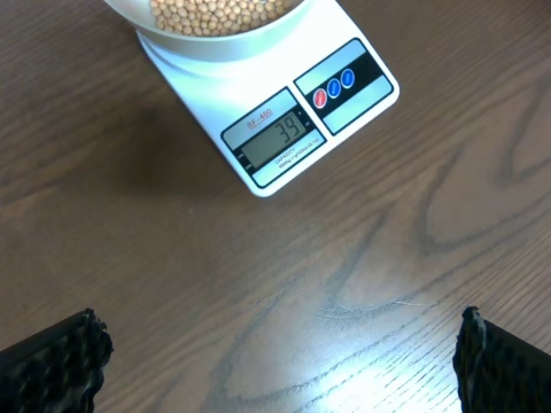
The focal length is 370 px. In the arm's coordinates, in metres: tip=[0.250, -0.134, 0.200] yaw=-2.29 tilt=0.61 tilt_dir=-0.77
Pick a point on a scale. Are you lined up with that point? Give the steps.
Scale: pixel (280, 103)
Going straight down, the gripper lands at: (273, 288)
Error right in the image ≈ 0.003 m
Error up in the image ≈ 0.145 m
Image right, in the arm's axes = (cos(yaw), sin(yaw)) = (cos(-2.29), sin(-2.29)) = (-0.659, -0.752)
Image up, in the arm's axes = (-sin(yaw), cos(yaw)) = (0.752, -0.659)
Move = error right * image right + error up * image up = 0.003 * (-0.659, -0.752) + 0.145 * (0.752, -0.659) = (0.107, -0.098) m
New position = tip + move = (0.250, -0.134) + (0.107, -0.098) = (0.357, -0.232) m
Distance to move = sqrt(0.107^2 + (-0.098)^2) = 0.145 m
Lined up (within 0.02 m)? 0.145 >= 0.02, so no
